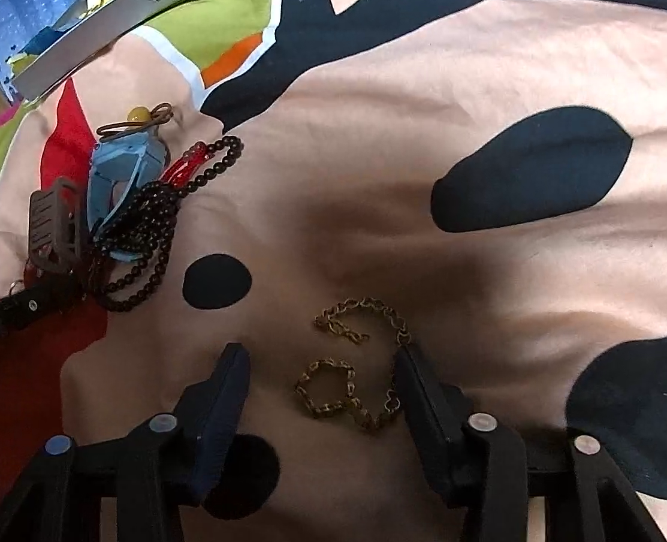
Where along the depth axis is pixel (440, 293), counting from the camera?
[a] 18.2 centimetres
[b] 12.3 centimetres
b
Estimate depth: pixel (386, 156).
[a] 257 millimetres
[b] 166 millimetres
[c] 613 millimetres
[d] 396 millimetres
b
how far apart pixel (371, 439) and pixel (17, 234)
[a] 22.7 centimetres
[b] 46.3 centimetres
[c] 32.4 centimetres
c
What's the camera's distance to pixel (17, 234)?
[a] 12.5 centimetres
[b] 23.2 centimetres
b
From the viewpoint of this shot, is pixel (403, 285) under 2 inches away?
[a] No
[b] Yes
a
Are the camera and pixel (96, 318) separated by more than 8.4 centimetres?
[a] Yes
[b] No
a
